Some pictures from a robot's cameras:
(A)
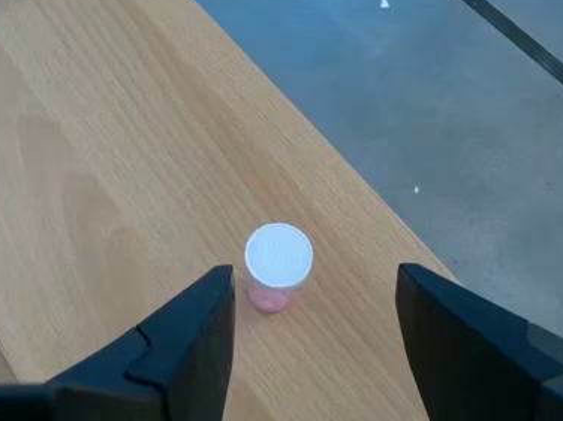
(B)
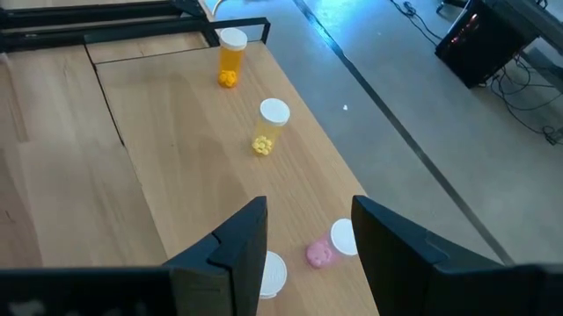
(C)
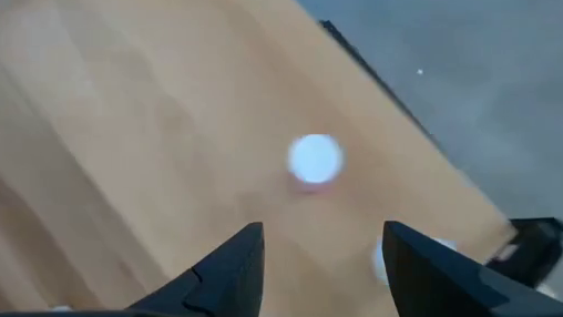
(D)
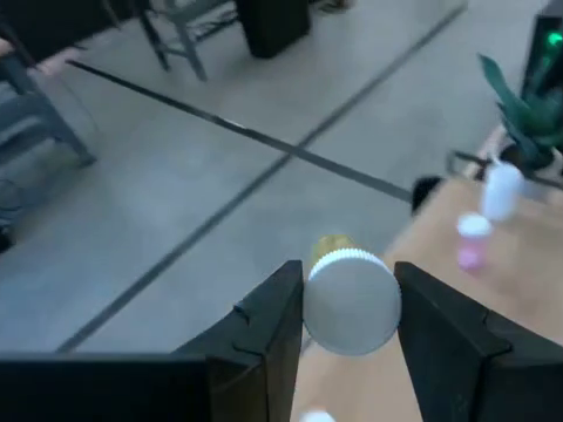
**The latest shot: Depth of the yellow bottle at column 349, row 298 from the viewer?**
around 95 mm

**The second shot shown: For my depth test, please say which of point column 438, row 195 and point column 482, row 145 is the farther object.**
point column 482, row 145

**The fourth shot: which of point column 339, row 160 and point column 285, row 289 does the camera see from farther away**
point column 339, row 160

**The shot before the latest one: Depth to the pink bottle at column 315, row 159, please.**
around 185 mm

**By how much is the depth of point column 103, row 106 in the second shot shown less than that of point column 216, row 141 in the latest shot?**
2080 mm

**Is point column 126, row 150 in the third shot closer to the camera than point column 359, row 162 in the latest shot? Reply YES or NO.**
YES

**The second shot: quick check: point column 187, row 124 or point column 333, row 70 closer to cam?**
point column 187, row 124

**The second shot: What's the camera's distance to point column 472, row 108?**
around 2174 mm

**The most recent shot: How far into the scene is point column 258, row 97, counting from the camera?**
around 2777 mm

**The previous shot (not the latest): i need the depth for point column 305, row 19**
around 269 mm

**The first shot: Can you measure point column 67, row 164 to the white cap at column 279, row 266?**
around 147 mm

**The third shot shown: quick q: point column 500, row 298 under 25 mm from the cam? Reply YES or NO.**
NO

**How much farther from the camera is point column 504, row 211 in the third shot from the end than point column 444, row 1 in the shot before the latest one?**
350 mm

